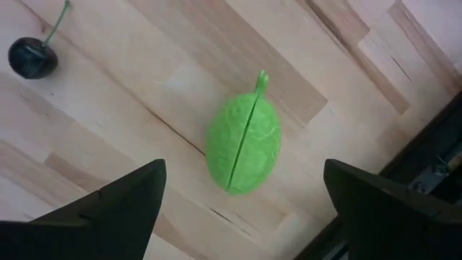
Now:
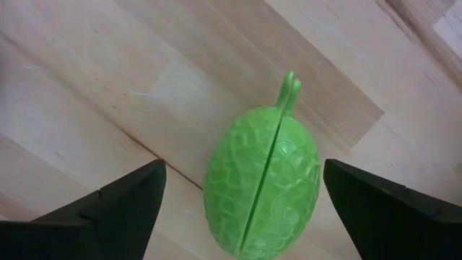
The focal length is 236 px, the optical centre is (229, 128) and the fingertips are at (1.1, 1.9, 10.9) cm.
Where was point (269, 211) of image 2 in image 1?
[248, 153]
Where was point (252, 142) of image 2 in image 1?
[238, 111]
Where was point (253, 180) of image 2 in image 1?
[238, 134]
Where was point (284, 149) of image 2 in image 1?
[258, 115]
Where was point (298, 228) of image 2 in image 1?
[266, 166]
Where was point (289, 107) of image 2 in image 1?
[261, 93]
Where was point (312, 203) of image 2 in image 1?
[276, 152]
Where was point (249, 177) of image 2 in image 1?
[236, 133]
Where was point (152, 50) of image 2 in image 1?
[171, 53]
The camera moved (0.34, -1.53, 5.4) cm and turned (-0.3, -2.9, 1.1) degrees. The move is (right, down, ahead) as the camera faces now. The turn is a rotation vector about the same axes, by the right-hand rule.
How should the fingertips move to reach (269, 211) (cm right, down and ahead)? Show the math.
In image 1: (248, 153)
Lens distortion: small
Without the rotation = (248, 153) rotated by (0.3, 2.9, -1.1) degrees = (261, 151)
Parallax in y = 151 − 211 = -60 px
Pixels from centre = 151 − 128 = 23 px
Depth = (focal length × move down − pixels from centre × move ahead) / parallax = (236 × (-1.53) − 23 × 5.4) / (-60) = (-361.08 − 124.2) / (-60) = -485.28 / (-60) = 8.1 cm
Right of the camera = (x − centre x) × depth / focal length = (269 − 229) × 8.1 / 236 = 1.4 cm
Down from the camera = (y − centre y) × depth / focal length = (211 − 128) × 8.1 / 236 = 2.8 cm
Offset = (right, down, depth) − fingertips = (1.4, 2.8, 8.1) − (1.1, 1.9, 10.9) = (0.3, 0.9, -2.8) cm
If I closed now, would that point be between the fingertips? maybe
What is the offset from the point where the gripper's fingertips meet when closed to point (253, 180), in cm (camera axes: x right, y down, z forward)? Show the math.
In image 1: (238, 134)
Lens distortion: small
Without the rotation = (238, 134) rotated by (0.3, 2.9, -1.1) degrees = (250, 132)
Parallax in y = 132 − 180 = -48 px
Pixels from centre = 132 − 128 = 4 px
Depth = (focal length × move down − pixels from centre × move ahead) / parallax = (236 × (-1.53) − 4 × 5.4) / (-48) = (-361.08 − 21.6) / (-48) = -382.68 / (-48) = 8.0 cm
Right of the camera = (x − centre x) × depth / focal length = (253 − 229) × 8.0 / 236 = 0.8 cm
Down from the camera = (y − centre y) × depth / focal length = (180 − 128) × 8.0 / 236 = 1.8 cm
Offset = (right, down, depth) − fingertips = (0.8, 1.8, 8.0) − (1.1, 1.9, 10.9) = (-0.3, -0.1, -2.9) cm
If I closed now, would that point be between the fingertips? maybe
